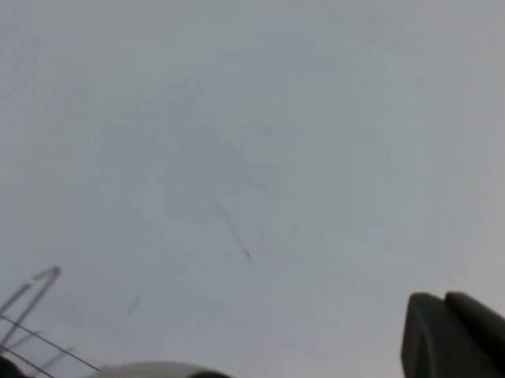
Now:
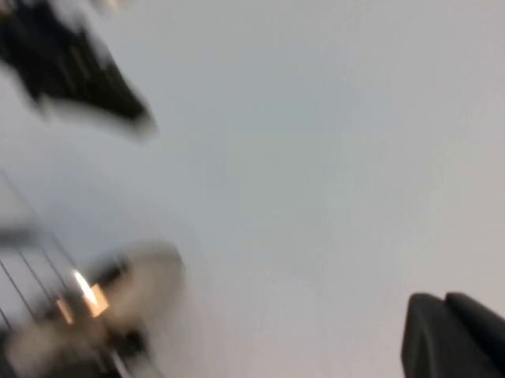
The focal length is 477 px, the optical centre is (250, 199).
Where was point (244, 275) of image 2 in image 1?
[92, 193]
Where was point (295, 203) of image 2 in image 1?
[114, 79]
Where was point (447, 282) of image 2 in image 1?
[303, 85]
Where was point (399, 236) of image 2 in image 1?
[237, 58]
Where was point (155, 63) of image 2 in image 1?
out of view
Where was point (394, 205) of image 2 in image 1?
[218, 24]
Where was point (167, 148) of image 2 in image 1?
out of view
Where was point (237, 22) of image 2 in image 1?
out of view
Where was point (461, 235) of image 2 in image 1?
[298, 24]
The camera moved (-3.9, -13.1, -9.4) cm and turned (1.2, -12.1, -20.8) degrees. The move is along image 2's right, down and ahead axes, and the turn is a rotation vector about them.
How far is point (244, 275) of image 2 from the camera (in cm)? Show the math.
Match in image 1: (92, 193)
Lens distortion: small
Corrected for the turn = (92, 193) rotated by (-1.2, 12.1, 20.8) degrees = (206, 167)
Shift in y = 167 - 275 = -108 px
Pixels from centre = 167 - 199 = -32 px
Depth = (focal length * move down - pixels from centre * move ahead) / shift = (477 * (-13.1) - (-32) * (-9.4)) / (-108) = (-6248.7 - 300.8) / (-108) = -6549.5 / (-108) = 60.6 cm
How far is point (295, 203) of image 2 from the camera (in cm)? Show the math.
Match in image 1: (114, 79)
Lens distortion: small
Corrected for the turn = (114, 79) rotated by (-1.2, 12.1, 20.8) degrees = (264, 71)
Shift in y = 71 - 203 = -132 px
Pixels from centre = 71 - 199 = -128 px
Depth = (focal length * move down - pixels from centre * move ahead) / shift = (477 * (-13.1) - (-128) * (-9.4)) / (-132) = (-6248.7 - 1203.2) / (-132) = -7451.9 / (-132) = 56.5 cm
